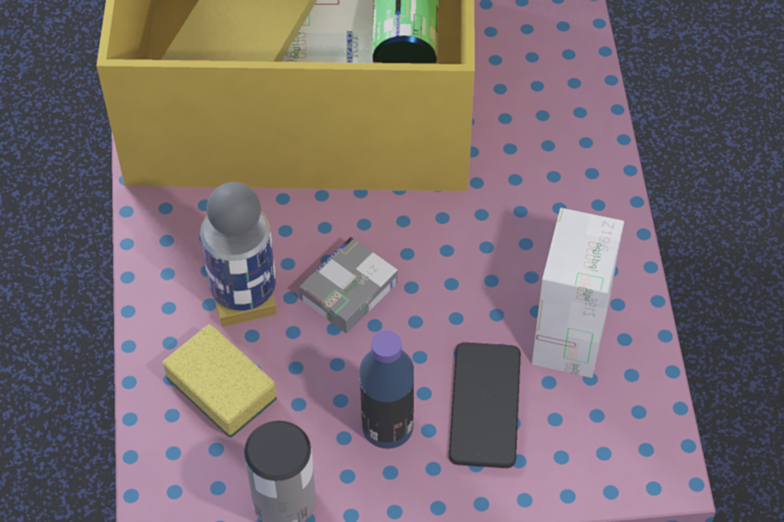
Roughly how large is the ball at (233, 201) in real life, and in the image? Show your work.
Real size: about 5.6 cm
Endpoints: (233, 182), (233, 236)
Size in pixels = 236 - 182 = 54 px
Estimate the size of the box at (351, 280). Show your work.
Real size: about 9.2 cm
Endpoints: (319, 313), (377, 255)
Size in pixels = sqrt((377 - 319)^2 + (313 - 255)^2) = 82 px
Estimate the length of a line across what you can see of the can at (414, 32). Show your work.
Real size: about 7.3 cm
Endpoints: (373, 32), (437, 32)
Size in pixels = 437 - 373 = 64 px
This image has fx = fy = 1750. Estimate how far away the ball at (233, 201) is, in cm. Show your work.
Distance = focal length * real size / size in pixels = 1750 * 5.6 / 54 = 181.5 cm
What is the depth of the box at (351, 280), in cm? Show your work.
Distance = focal length * real size / size in pixels = 1750 * 9.2 / 82 = 196.3 cm
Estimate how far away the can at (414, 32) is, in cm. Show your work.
Distance = focal length * real size / size in pixels = 1750 * 7.3 / 64 = 199.6 cm
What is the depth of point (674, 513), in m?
1.810
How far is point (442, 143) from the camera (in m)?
1.957
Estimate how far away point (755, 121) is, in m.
3.218
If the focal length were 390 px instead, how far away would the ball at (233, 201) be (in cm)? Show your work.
Distance = focal length * real size / size in pixels = 390 * 5.6 / 54 = 40.4 cm
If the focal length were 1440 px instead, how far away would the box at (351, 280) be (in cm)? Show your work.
Distance = focal length * real size / size in pixels = 1440 * 9.2 / 82 = 161.6 cm
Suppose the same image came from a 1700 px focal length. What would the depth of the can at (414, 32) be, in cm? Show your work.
Distance = focal length * real size / size in pixels = 1700 * 7.3 / 64 = 193.9 cm
